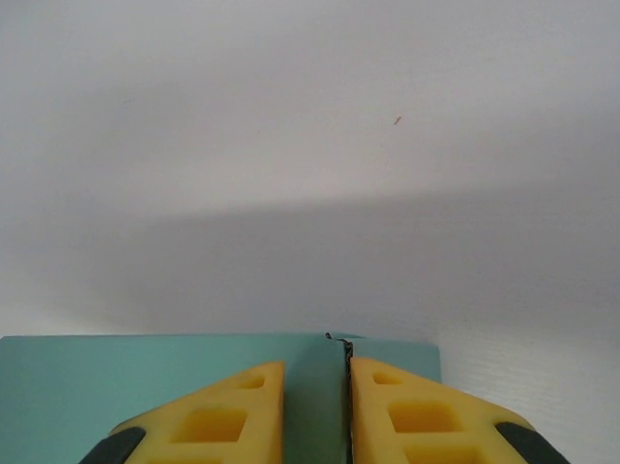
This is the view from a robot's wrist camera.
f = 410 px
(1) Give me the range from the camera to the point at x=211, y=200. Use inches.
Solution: Approximately 10.1 inches.
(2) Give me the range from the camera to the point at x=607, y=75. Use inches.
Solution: Approximately 6.8 inches.
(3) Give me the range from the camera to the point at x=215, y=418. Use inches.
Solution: Approximately 2.8 inches.
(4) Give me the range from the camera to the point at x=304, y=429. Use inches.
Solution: Approximately 3.4 inches.
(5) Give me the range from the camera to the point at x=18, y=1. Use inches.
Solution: Approximately 19.1 inches.
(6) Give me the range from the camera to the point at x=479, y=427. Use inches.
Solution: Approximately 2.5 inches.
